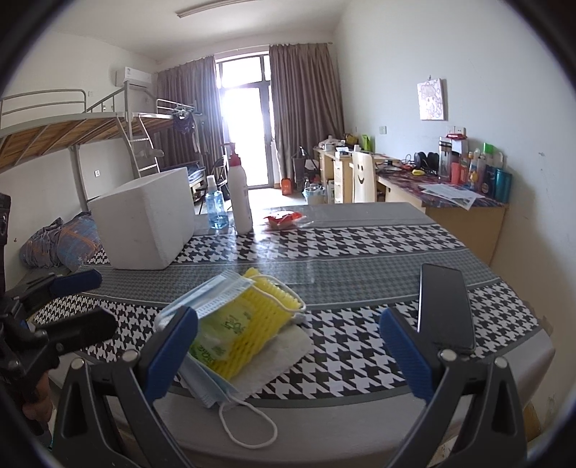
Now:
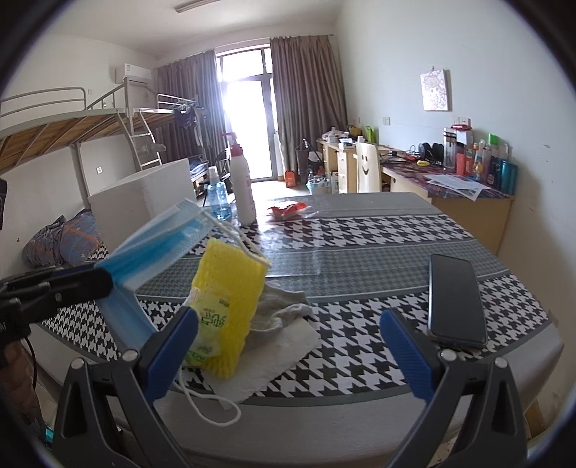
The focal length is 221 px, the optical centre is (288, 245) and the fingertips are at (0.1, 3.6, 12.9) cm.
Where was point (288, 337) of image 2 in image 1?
[283, 343]
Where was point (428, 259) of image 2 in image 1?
[420, 268]
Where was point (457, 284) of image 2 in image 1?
[447, 292]
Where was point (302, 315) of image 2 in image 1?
[296, 323]
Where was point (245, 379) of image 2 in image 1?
[242, 383]
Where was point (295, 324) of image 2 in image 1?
[290, 331]
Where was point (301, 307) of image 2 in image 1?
[295, 315]
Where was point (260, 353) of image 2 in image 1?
[256, 358]
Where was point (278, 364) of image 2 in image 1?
[274, 368]
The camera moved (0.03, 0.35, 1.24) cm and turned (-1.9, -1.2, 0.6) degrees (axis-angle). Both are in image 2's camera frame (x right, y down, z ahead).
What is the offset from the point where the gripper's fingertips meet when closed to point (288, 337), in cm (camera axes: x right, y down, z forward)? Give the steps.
Same point in image 1: (283, 343)
Lens distortion: small
Corrected for the turn = (283, 343) rotated by (1.9, 1.2, -0.6) degrees = (289, 334)
Shift in y = 334 - 337 = -3 px, too small to triangulate
Estimated depth ≈ 19.5 cm
Right of the camera ≈ 0.0 cm
Down from the camera ≈ 8.7 cm
Offset = (right, down, depth) - fingertips = (0.0, 8.7, 19.5) - (0.1, 3.6, 12.9) = (-0.1, 5.1, 6.6) cm
Would closing now pinch that exact spot? no
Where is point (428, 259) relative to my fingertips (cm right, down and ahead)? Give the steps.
Same point in image 1: (420, 268)
Lens distortion: too large to triangulate
Estimated depth ≈ 28.3 cm
Right of the camera ≈ 21.1 cm
Down from the camera ≈ 2.2 cm
Offset = (right, down, depth) - fingertips = (21.1, 2.2, 28.3) - (0.1, 3.6, 12.9) = (21.0, -1.4, 15.4) cm
Would closing now pinch that exact spot? no
